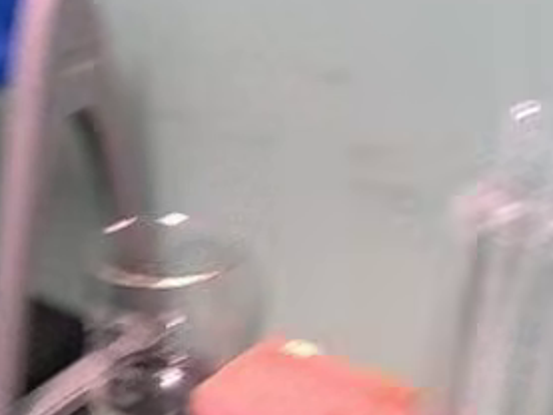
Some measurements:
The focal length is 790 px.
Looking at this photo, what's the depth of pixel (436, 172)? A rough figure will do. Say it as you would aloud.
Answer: four hundred twenty-two millimetres
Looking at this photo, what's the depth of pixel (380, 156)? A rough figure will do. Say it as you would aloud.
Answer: four hundred thirty-six millimetres
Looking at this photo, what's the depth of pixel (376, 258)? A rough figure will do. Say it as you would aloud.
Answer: four hundred fifty-six millimetres
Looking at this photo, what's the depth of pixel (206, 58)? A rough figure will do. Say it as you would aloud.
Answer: four hundred seventy-six millimetres
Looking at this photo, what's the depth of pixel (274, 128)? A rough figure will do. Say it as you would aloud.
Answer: four hundred sixty-six millimetres
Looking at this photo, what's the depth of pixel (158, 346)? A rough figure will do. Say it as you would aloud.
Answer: four hundred twenty-eight millimetres
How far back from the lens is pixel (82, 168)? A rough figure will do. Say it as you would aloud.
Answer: five hundred fifty-one millimetres
